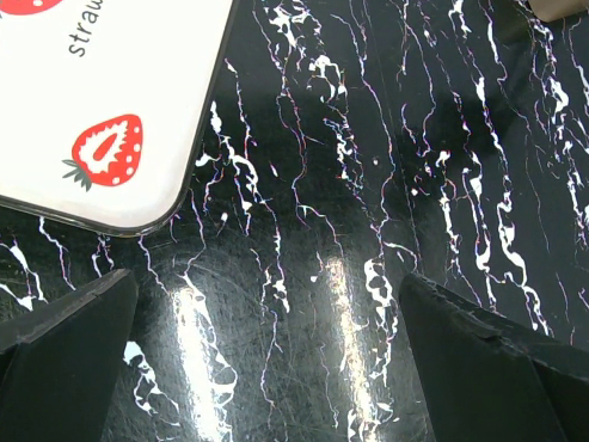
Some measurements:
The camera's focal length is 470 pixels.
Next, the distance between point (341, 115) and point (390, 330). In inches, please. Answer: The Euclidean distance from point (341, 115) to point (390, 330) measures 7.8 inches.
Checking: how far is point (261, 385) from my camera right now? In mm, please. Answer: The camera sees point (261, 385) at a depth of 355 millimeters.
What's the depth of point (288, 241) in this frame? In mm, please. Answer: Point (288, 241) lies at roughly 384 millimeters from the camera.
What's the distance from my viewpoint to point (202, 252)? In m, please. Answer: Relative to the camera, point (202, 252) sits at a depth of 0.353 meters.
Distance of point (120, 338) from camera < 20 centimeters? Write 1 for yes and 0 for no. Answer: 1
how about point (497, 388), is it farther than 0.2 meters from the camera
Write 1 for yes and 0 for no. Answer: 0
